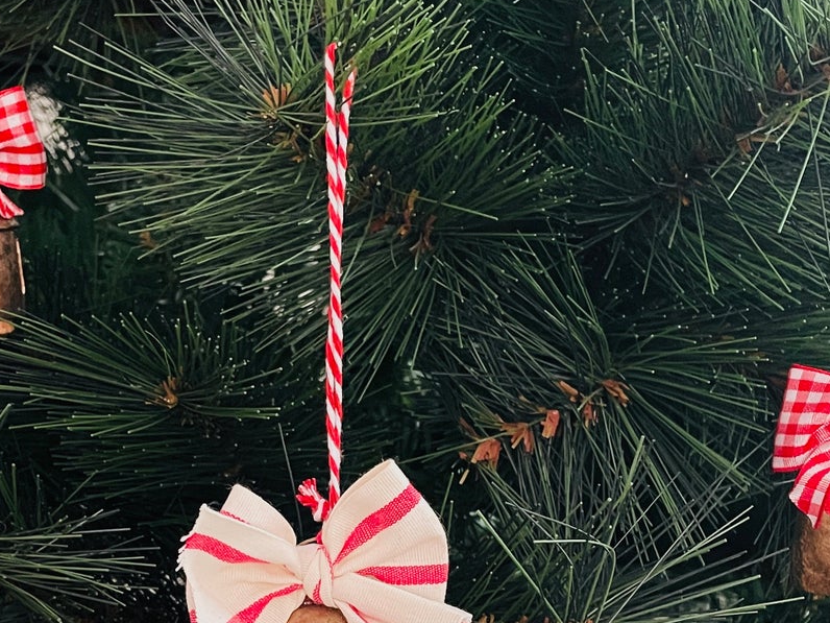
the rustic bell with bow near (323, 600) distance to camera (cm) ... 66.8
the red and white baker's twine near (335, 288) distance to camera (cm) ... 64.4
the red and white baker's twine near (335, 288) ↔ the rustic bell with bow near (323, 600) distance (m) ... 0.086
